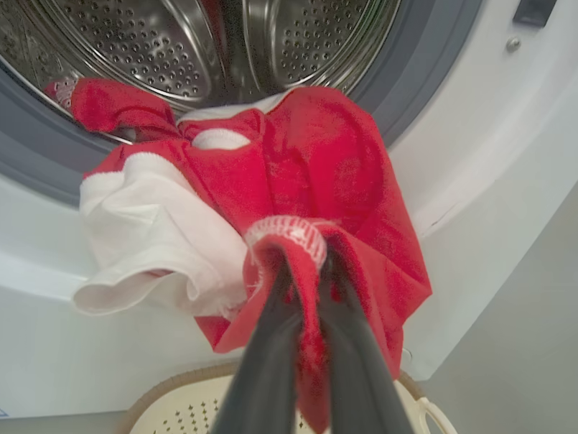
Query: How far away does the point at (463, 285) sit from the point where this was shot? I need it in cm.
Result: 32.9 cm
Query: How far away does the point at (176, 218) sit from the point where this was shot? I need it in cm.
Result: 21.0 cm
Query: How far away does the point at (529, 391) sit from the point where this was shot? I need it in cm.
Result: 48.4 cm
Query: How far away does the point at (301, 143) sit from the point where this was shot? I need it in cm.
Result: 21.6 cm
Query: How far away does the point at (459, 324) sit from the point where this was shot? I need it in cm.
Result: 38.0 cm
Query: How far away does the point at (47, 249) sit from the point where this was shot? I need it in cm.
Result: 25.8 cm
